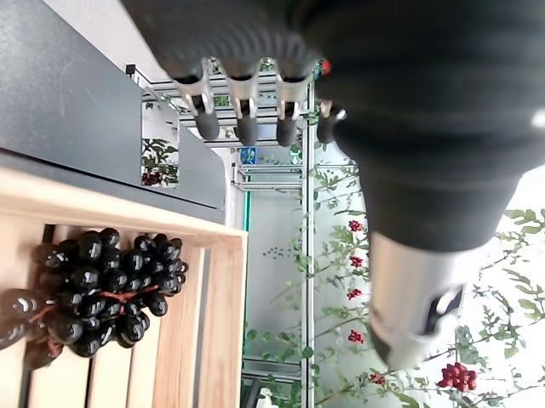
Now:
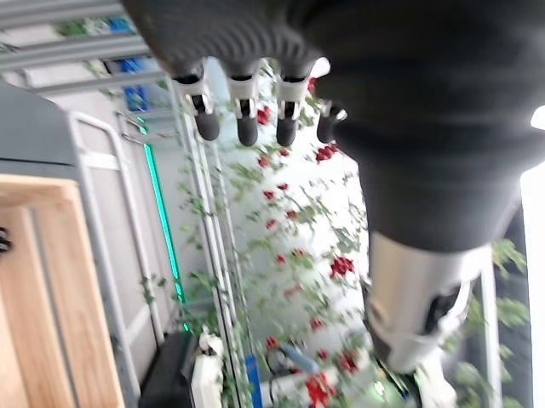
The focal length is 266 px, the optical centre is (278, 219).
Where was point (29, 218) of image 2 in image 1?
[204, 258]
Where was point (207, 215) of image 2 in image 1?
[310, 275]
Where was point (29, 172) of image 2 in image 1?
[197, 213]
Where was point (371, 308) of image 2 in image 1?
on the gripper
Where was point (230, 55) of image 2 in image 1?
on the gripper
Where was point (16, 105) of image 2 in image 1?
[201, 159]
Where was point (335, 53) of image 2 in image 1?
on the gripper
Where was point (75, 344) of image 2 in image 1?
[208, 393]
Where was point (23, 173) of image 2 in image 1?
[194, 214]
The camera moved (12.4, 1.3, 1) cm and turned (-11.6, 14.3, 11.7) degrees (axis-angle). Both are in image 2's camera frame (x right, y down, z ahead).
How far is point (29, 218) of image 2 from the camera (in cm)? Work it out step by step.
Match in image 1: (204, 258)
Lens distortion: small
With the camera's turn undone = (204, 258) rotated by (11.6, -14.3, -11.7) degrees = (133, 228)
Shift in x = 133 - 29 = 104 px
Pixels from centre = 133 - 278 = -145 px
Depth = (focal length × move right - pixels from centre × move ahead) / shift = (266 × 12.4 - (-145) × 1) / 104 = (3298.4 - (-145)) / 104 = 3443.4 / 104 = 33.1 cm
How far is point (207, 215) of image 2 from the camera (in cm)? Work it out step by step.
Match in image 1: (310, 275)
Lens distortion: small
With the camera's turn undone = (310, 275) rotated by (11.6, -14.3, -11.7) degrees = (249, 220)
Shift in x = 249 - 207 = 42 px
Pixels from centre = 249 - 278 = -29 px
Depth = (focal length × move right - pixels from centre × move ahead) / shift = (266 × 12.4 - (-29) × 1) / 42 = (3298.4 - (-29)) / 42 = 3327.4 / 42 = 79.2 cm
